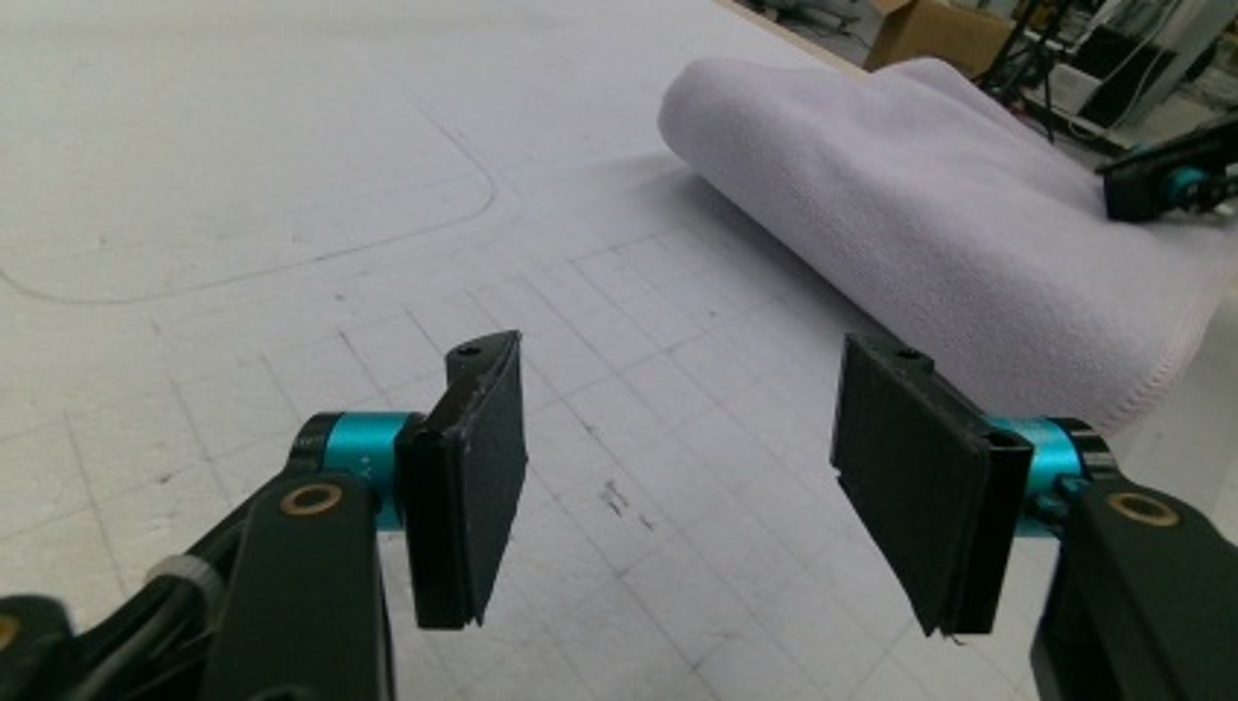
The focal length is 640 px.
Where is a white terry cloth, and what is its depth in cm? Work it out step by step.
Pixel: (889, 170)
Edges: (677, 82), (1188, 358)
Apparent size = √((1188 - 677)² + (358 - 82)²) = 581 px
Actual size ≈ 18.3 cm
Distance = focal length · actual size / apparent size = 640 · 18.3 / 581 = 20.2 cm
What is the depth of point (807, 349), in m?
0.212
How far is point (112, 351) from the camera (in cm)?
14.9
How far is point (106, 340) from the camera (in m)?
0.150
